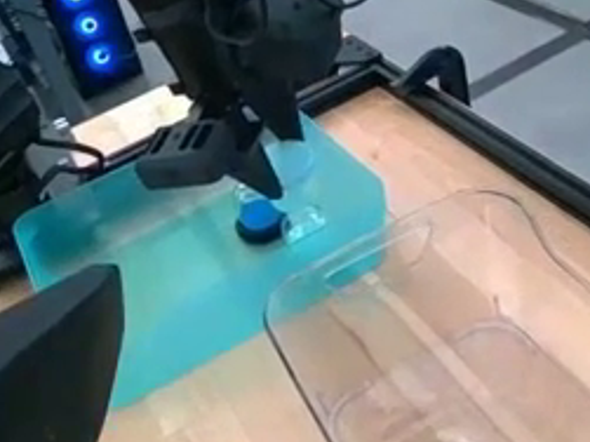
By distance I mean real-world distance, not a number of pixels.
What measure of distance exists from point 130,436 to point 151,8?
28.3 cm

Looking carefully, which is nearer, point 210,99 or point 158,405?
point 210,99

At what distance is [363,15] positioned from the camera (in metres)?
2.659

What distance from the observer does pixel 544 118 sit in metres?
2.001

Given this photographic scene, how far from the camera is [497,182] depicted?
2.062 ft

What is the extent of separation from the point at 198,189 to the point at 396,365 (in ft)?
0.902

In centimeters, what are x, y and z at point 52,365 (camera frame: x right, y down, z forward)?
(-2.7, 1.6, 8.6)

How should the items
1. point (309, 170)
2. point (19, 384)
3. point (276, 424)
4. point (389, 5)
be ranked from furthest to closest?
point (389, 5), point (309, 170), point (276, 424), point (19, 384)

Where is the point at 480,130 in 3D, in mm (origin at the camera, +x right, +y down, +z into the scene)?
(162, -80, 663)

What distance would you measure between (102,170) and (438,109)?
0.324 metres

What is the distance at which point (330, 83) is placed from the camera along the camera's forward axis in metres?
0.763

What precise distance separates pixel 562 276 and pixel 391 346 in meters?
0.132

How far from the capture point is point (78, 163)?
0.783 metres

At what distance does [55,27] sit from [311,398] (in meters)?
2.238

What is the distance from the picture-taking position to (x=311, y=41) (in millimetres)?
430

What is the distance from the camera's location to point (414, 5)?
263.5 cm

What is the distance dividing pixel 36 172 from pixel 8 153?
0.046 meters

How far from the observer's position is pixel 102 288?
0.101m

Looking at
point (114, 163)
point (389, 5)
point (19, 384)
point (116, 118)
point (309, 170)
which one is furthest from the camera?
point (389, 5)

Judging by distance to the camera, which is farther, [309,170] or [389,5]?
[389,5]

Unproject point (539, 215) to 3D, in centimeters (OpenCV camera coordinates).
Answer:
(18.9, -0.5, 58.9)

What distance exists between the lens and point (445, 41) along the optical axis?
2.411 meters

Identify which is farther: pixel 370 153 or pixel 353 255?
pixel 370 153
